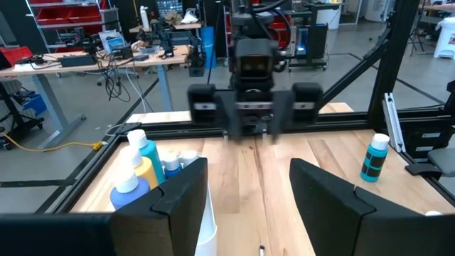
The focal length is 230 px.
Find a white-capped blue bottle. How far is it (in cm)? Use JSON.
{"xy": [377, 151], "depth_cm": 44.2}
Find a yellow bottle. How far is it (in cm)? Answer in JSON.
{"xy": [139, 162], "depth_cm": 33.8}
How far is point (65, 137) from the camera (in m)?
2.440
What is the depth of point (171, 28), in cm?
225.0
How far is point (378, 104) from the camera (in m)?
0.604
